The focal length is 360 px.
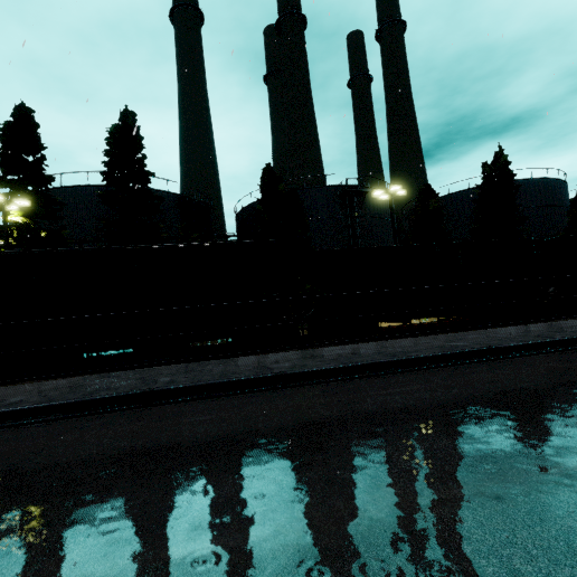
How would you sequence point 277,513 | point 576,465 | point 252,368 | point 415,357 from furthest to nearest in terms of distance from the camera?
point 252,368
point 415,357
point 576,465
point 277,513

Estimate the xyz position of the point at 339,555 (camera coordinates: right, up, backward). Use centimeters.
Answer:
(34, -181, -239)

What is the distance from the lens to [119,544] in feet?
8.91

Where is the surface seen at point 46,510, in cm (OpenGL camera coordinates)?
(-234, -215, -336)

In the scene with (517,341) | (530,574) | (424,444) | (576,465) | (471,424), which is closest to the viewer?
(530,574)

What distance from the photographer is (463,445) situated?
407 cm

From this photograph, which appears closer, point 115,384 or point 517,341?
point 115,384

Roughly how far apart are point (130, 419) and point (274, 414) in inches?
109

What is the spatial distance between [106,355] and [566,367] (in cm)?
2195

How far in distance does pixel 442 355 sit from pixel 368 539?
308 inches

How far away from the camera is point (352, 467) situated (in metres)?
3.73

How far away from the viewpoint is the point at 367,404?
6207 mm

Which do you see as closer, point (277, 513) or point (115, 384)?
point (277, 513)

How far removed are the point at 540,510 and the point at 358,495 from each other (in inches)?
54.0

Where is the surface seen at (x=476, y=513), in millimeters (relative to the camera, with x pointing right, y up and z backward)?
(1442, -1736, -2744)

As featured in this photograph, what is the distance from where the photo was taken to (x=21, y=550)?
2.74m

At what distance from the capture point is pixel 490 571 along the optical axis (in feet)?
7.03

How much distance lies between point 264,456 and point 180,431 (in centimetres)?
196

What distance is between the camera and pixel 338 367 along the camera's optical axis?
8.89m

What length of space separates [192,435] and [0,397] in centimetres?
747

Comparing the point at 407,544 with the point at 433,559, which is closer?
the point at 433,559

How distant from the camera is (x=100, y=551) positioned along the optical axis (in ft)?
8.64

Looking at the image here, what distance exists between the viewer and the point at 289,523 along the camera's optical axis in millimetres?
2806
